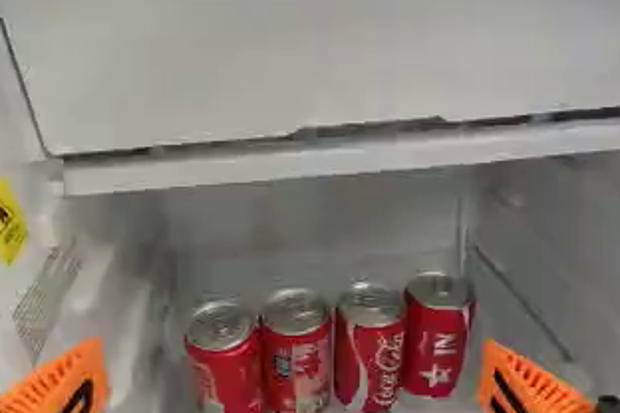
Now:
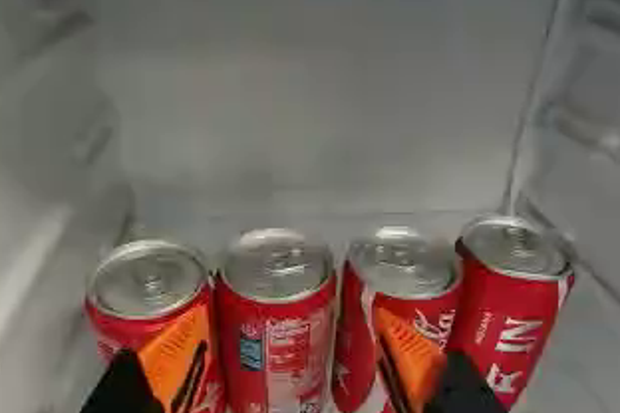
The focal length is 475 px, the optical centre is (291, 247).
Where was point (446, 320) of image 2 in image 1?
[398, 338]
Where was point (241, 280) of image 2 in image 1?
[274, 322]
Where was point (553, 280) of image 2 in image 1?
[460, 309]
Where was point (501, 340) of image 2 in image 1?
[436, 348]
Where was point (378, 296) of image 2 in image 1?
[356, 327]
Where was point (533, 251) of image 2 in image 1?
[449, 291]
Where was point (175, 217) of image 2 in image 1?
[209, 271]
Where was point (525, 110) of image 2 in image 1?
[463, 177]
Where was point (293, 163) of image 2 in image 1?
[295, 226]
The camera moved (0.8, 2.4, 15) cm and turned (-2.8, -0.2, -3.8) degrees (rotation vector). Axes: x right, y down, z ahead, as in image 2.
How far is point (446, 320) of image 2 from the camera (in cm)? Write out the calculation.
Match in image 1: (398, 338)
Lens distortion: small
Without the rotation = (398, 338) rotated by (2.8, 0.2, 3.8) degrees = (393, 321)
Parallax in x = 393 - 446 = -53 px
Pixels from centre = 393 - 291 = 102 px
Depth = (focal length × move right - pixels from centre × move ahead) / parallax = (475 × 0.8 - 102 × 15) / (-53) = (380 - 1530) / (-53) = -1150 / (-53) = 21.7 cm
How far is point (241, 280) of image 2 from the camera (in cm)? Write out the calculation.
Match in image 1: (274, 322)
Lens distortion: small
Without the rotation = (274, 322) rotated by (2.8, 0.2, 3.8) degrees = (272, 297)
Parallax in x = 272 - 241 = 31 px
Pixels from centre = 272 - 291 = -19 px
Depth = (focal length × move right - pixels from centre × move ahead) / parallax = (475 × 0.8 - (-19) × 15) / 31 = (380 - (-285)) / 31 = 665 / 31 = 21.5 cm
